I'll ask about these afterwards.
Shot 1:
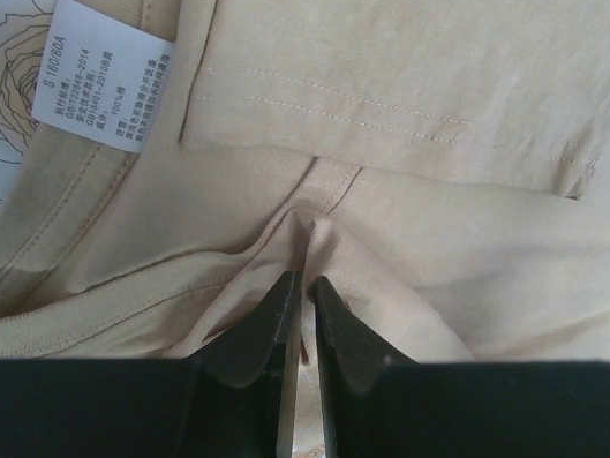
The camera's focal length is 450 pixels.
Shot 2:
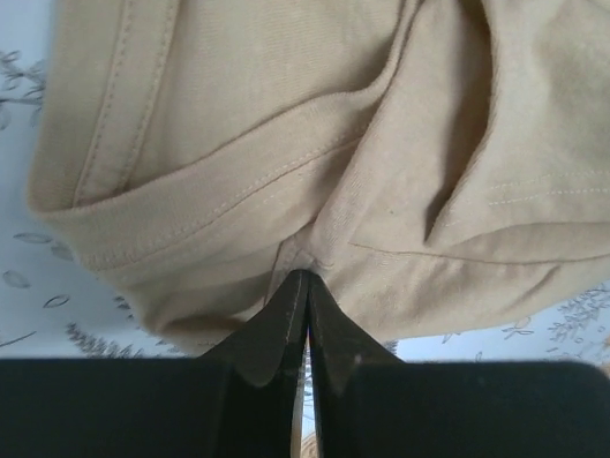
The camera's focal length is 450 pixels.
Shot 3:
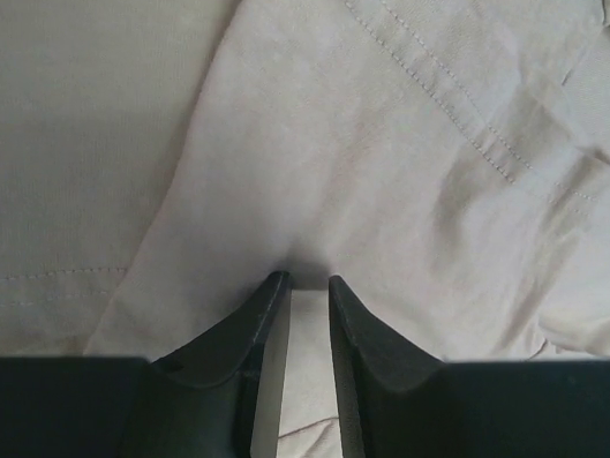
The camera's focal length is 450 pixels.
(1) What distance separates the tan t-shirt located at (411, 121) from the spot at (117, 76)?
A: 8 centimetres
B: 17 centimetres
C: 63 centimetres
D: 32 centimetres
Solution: A
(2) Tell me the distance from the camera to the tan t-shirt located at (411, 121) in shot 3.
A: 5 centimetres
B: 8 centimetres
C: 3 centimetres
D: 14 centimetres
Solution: D
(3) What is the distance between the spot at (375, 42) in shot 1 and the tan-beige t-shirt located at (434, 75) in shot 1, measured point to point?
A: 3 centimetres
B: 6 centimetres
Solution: A
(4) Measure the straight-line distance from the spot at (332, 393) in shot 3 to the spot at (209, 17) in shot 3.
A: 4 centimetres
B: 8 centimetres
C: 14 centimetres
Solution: C
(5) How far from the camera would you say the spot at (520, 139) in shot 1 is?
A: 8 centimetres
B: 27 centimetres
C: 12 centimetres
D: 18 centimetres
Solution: D
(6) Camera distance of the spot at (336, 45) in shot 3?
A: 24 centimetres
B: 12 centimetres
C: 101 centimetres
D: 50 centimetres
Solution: B
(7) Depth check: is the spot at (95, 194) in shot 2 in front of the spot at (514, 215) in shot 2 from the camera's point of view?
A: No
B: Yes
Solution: B
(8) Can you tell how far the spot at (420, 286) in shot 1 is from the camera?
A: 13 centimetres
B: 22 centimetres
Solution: B
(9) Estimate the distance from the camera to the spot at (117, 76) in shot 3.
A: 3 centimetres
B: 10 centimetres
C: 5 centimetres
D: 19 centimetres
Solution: B
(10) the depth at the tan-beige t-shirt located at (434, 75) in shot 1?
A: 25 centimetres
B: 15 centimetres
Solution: B
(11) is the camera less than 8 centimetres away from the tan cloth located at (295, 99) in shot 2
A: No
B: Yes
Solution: A
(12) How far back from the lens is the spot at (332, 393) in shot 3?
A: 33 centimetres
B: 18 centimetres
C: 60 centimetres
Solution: B
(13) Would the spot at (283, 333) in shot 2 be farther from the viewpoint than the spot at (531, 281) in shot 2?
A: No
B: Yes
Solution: A
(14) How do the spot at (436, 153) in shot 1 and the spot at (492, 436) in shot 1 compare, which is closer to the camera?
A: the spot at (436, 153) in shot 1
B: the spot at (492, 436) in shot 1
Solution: B
